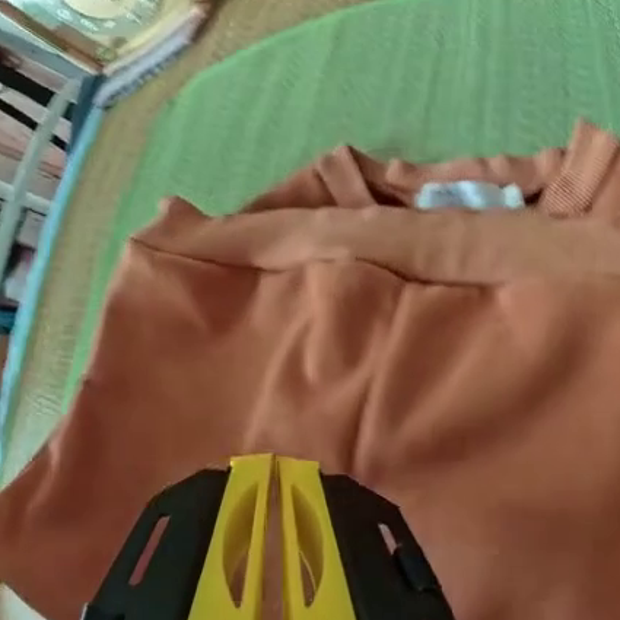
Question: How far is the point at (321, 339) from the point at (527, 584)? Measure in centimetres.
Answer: My estimate is 17.9 centimetres.

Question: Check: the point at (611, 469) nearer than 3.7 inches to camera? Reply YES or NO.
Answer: NO

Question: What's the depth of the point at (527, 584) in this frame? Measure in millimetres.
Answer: About 135 millimetres from the camera.

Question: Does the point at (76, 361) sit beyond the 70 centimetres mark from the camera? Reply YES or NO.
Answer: NO

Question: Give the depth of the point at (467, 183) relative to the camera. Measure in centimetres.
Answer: Looks like 27.9 centimetres.

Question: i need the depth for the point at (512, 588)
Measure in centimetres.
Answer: Depth: 13.7 centimetres.

